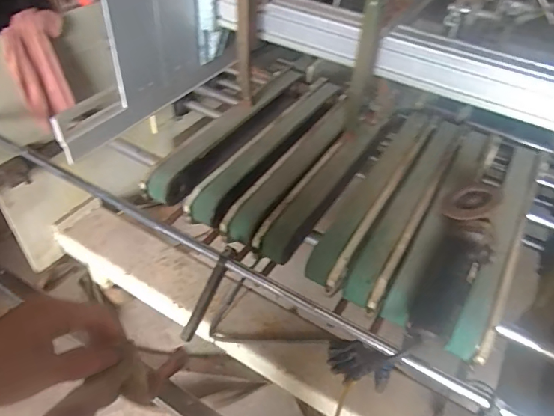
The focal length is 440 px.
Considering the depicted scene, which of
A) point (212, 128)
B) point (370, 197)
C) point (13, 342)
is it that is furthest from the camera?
point (212, 128)

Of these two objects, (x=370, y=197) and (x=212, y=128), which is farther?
(x=212, y=128)

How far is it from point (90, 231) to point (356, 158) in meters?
0.92

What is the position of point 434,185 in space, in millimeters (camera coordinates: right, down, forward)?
(316, -44, 873)

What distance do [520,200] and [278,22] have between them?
2.003 feet

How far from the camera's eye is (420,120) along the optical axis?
1.03 metres

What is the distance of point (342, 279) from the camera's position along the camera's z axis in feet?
2.43

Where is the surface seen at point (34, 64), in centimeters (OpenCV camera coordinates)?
(-59.8, -35.4, 107.6)

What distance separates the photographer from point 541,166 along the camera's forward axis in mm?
932

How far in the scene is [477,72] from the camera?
0.76 meters

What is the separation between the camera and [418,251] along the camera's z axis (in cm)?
73.9

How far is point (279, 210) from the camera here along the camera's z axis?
78.9 centimetres

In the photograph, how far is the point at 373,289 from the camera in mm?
696

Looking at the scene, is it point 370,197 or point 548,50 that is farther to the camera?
point 548,50

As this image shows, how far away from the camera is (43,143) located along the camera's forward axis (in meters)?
1.19

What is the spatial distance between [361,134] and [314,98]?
0.18 m

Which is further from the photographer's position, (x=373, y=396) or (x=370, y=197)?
(x=373, y=396)

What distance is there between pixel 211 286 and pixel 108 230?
2.652 ft

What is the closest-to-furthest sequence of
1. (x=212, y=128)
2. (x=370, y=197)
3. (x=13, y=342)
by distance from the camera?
(x=13, y=342)
(x=370, y=197)
(x=212, y=128)

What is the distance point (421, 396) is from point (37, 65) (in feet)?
4.06

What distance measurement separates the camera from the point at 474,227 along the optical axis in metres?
0.69

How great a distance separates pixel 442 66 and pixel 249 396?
115.1 cm

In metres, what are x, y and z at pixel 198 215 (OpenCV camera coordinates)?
(-0.145, 0.013, 0.806)
